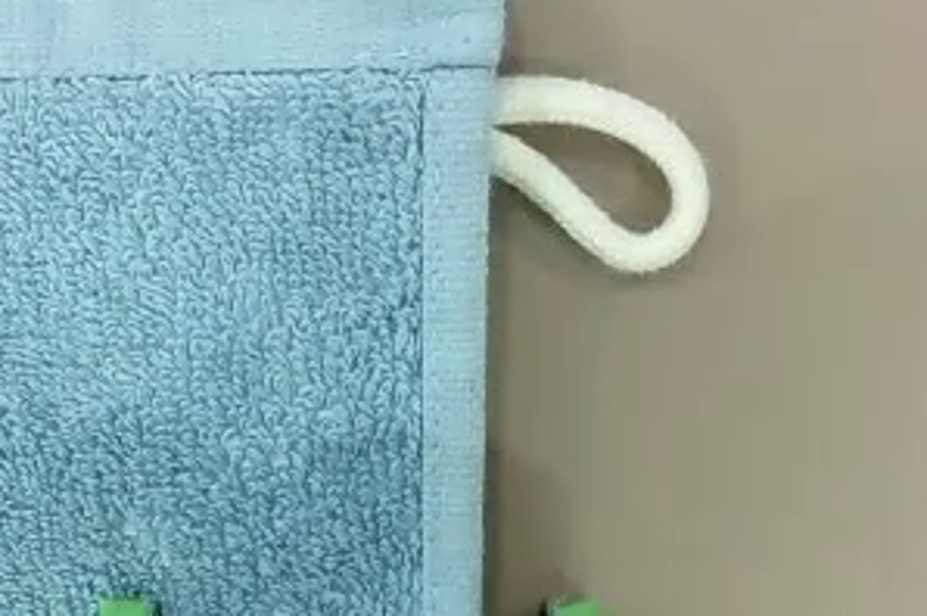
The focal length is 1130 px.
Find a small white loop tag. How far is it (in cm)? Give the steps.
Location: (527, 98)
Edge pixels: (501, 79), (695, 240)
Span in pixels = √((695 − 501)² + (240 − 79)²) = 252 px
Physical span ≈ 3.1 cm
Distance = focal length × physical span / span in pixels = 1130 × 3.1 / 252 = 13.9 cm
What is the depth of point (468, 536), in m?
0.14
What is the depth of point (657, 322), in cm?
13.9
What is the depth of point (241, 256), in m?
0.14
